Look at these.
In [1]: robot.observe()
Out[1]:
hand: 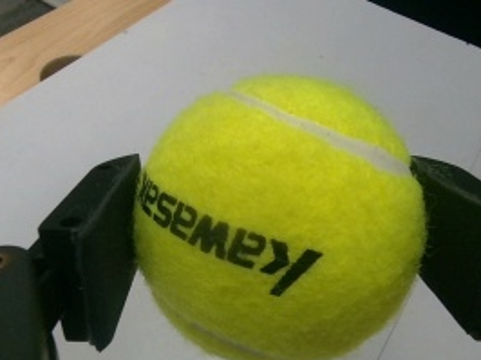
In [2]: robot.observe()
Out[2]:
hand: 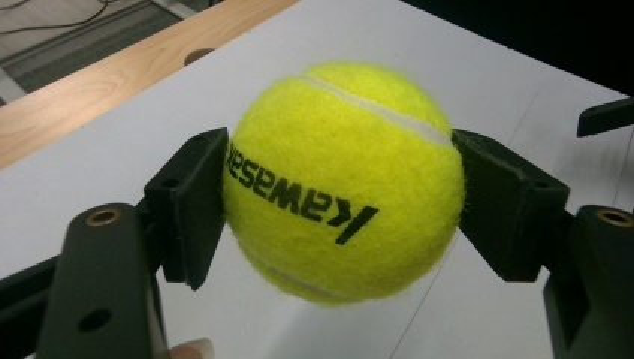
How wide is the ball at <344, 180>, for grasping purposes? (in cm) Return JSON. {"estimate_cm": 6.9}
